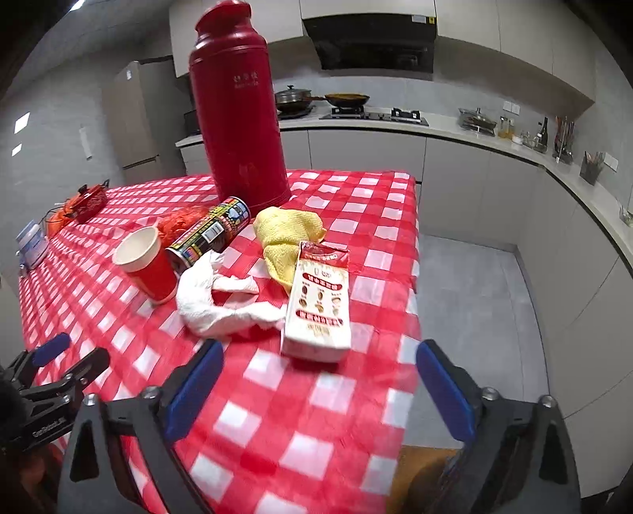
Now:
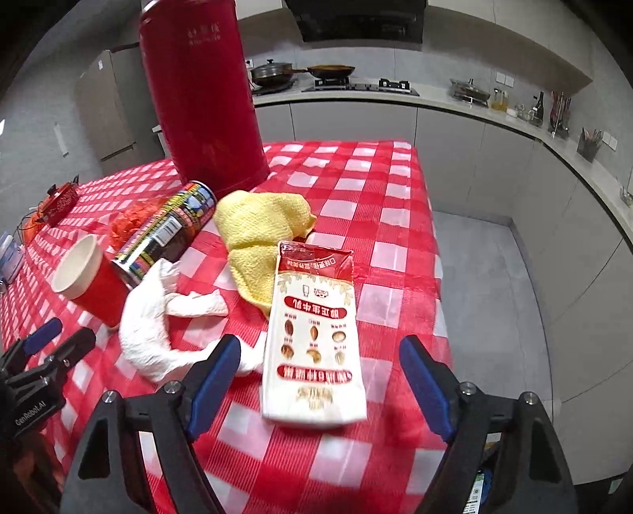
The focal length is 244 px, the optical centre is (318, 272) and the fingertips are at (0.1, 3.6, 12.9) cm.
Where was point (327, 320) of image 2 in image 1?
[329, 290]
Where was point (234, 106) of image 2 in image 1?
[266, 139]
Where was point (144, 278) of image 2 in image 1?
[196, 262]
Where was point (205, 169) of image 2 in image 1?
[241, 187]
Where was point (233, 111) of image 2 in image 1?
[264, 143]
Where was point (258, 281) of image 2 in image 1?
[284, 267]
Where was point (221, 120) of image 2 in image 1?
[256, 150]
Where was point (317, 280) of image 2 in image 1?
[324, 267]
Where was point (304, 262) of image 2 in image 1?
[316, 255]
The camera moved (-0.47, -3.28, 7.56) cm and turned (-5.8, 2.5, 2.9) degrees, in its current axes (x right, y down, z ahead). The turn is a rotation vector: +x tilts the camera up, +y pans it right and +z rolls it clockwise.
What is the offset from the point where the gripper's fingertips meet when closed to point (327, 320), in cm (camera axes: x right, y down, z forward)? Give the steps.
Match in image 1: (329, 290)
Lens distortion: small
Corrected for the turn = (329, 290) rotated by (5.8, -2.5, -2.9) degrees = (319, 265)
Parallax in y = 265 - 320 = -55 px
Pixels from centre = 265 - 272 = -7 px
Depth = (focal length * move down - pixels from centre * move ahead) / parallax = (244 * (-3.28) - (-7) * 7.56) / (-55) = (-800.32 - (-52.92)) / (-55) = -747.4 / (-55) = 13.6 cm
Right of the camera = (x - centre x) * depth / focal length = (327 - 318) * 13.6 / 244 = 0.5 cm
Down from the camera = (y - centre y) * depth / focal length = (320 - 272) * 13.6 / 244 = 2.7 cm
Offset = (right, down, depth) - fingertips = (0.5, 2.7, 13.6) - (0.1, 3.6, 12.9) = (0.4, -0.9, 0.7) cm
Between the fingers? maybe
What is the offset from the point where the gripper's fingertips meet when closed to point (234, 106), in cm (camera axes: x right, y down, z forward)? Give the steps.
Match in image 1: (266, 139)
Lens distortion: too large to triangulate
Depth by eye: about 22.3 cm
Right of the camera: about -9.8 cm
Down from the camera: about -19.3 cm
Offset = (right, down, depth) - fingertips = (-9.8, -19.3, 22.3) - (0.1, 3.6, 12.9) = (-9.9, -22.9, 9.4) cm
Between the fingers? no
